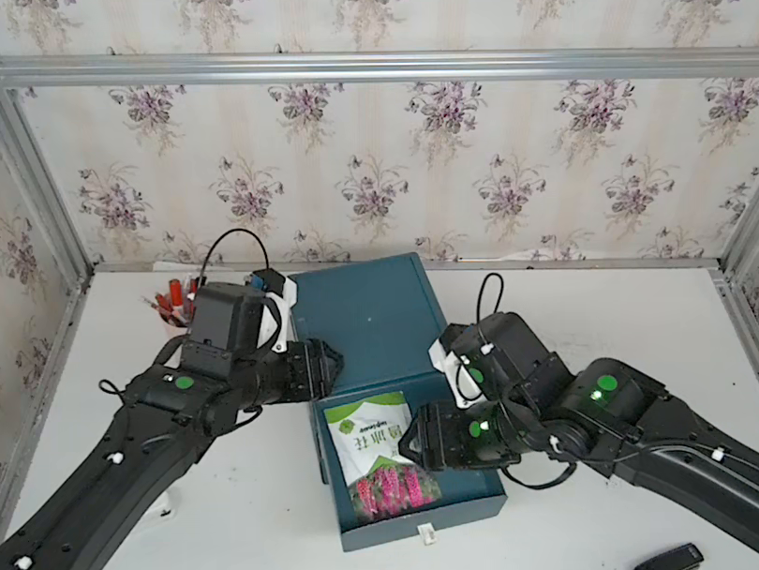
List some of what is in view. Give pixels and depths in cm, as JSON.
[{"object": "black stapler", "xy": [675, 563], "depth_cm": 83.7}]
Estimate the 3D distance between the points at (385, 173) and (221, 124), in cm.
27.0
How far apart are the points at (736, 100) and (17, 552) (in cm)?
109.2
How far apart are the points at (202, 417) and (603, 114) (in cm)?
80.7
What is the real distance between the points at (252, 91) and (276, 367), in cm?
51.1
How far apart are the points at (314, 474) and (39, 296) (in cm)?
62.2
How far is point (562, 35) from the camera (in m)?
0.96
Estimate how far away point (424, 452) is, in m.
0.67
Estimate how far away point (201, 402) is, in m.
0.57
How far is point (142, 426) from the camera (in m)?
0.54
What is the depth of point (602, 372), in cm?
54.5
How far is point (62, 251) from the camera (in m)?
1.19
